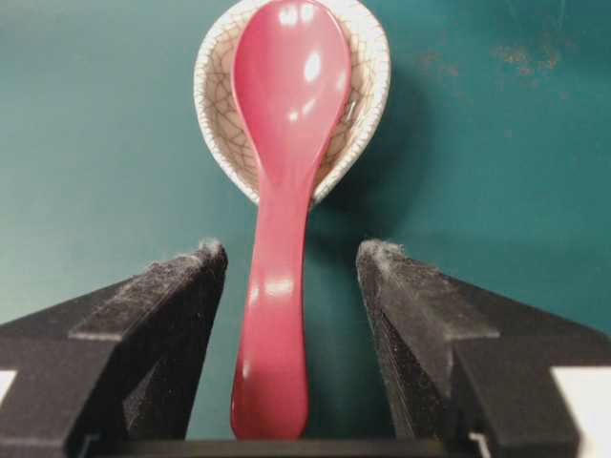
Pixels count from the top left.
How far off is pixel 462,29 from the spoon at 283,191 (mm)? Leave out the unit.
Answer: 107
Tell me which of the spoon at 283,191 and pixel 551,25 sits nearer to the lens.
Answer: spoon at 283,191
Pixel 192,356 and pixel 475,215: distance (mm)? Leave out the unit.
Answer: 98
